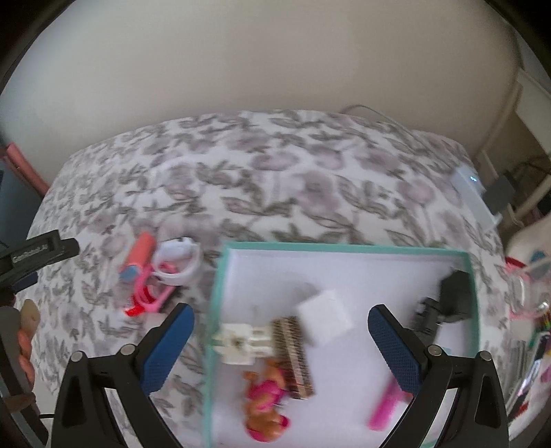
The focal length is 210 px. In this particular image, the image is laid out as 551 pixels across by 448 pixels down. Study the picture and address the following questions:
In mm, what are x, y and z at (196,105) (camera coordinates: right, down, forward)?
(-192, -319, 392)

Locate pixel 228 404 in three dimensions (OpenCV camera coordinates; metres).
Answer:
(-0.052, 0.168, 0.168)

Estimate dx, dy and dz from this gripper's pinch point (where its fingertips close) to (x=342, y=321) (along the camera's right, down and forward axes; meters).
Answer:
(0.055, 0.034, 0.045)

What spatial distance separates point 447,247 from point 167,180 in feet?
1.422

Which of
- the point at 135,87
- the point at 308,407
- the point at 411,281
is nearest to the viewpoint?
the point at 308,407

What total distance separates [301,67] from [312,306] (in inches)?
16.15

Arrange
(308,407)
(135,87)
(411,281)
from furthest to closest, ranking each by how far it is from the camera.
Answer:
(135,87) → (411,281) → (308,407)

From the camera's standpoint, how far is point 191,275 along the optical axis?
0.217m

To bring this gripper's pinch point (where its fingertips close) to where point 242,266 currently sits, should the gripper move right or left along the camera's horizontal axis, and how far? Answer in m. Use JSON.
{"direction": "left", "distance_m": 0.042}

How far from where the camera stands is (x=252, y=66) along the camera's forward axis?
308mm

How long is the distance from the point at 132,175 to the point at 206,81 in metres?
0.253

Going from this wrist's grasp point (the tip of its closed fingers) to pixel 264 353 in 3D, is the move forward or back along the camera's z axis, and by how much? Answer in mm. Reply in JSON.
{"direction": "forward", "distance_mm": 37}

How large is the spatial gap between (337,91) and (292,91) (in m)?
0.091

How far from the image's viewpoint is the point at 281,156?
0.989 ft

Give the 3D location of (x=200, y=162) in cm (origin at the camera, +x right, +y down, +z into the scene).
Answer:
(-12.8, -13.1, 31.3)

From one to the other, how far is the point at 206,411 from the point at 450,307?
0.265 meters

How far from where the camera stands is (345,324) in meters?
0.173

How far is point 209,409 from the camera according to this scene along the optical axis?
148mm

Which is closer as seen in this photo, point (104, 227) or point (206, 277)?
point (206, 277)

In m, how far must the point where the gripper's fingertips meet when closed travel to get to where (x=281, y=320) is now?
0.070

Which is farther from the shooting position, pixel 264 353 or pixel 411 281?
pixel 411 281

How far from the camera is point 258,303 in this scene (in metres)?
0.214

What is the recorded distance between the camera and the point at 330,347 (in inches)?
7.41

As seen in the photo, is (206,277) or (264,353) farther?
(206,277)

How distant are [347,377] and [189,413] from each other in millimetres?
179

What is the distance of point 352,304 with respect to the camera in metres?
0.205

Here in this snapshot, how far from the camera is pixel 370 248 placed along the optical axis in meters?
0.202
